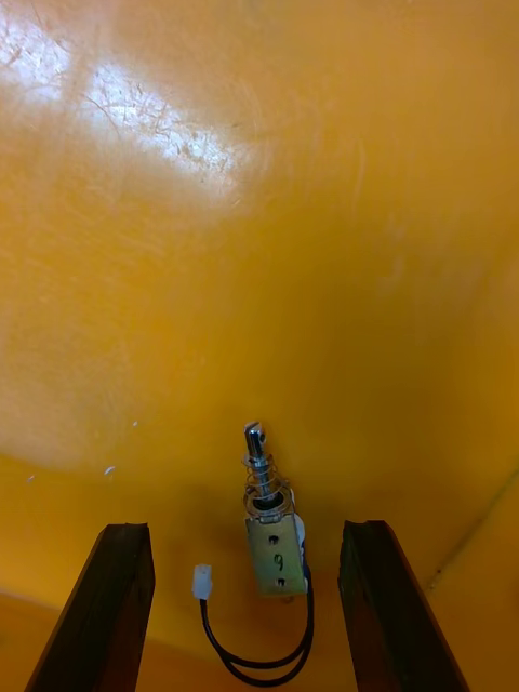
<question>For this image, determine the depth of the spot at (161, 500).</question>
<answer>approx. 0.128 m</answer>
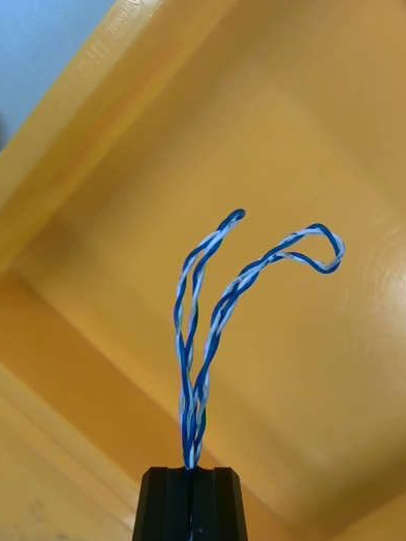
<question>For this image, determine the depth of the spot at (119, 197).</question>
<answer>approx. 0.245 m</answer>
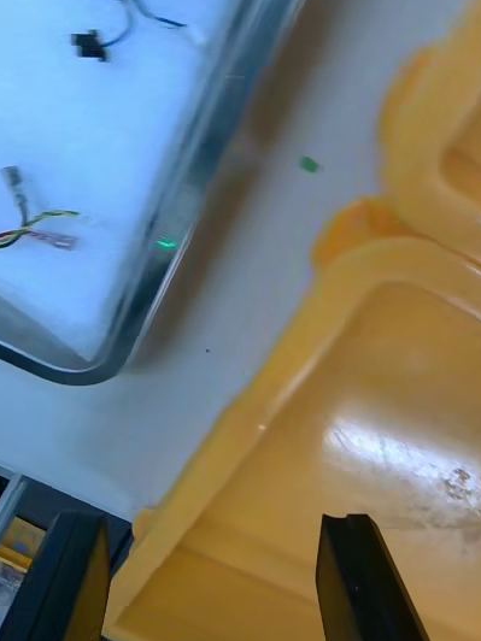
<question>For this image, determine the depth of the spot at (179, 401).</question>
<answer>approx. 0.280 m</answer>
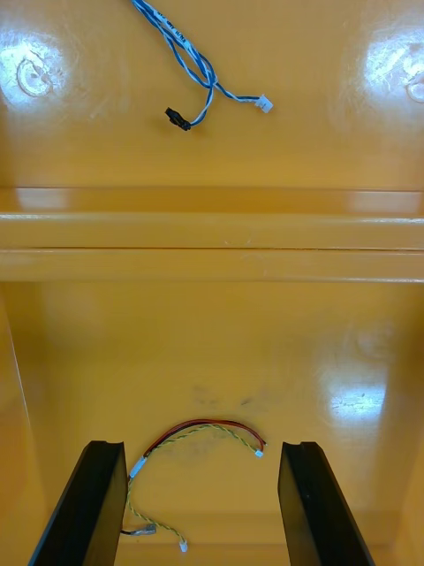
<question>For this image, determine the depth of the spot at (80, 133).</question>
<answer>approx. 0.189 m</answer>
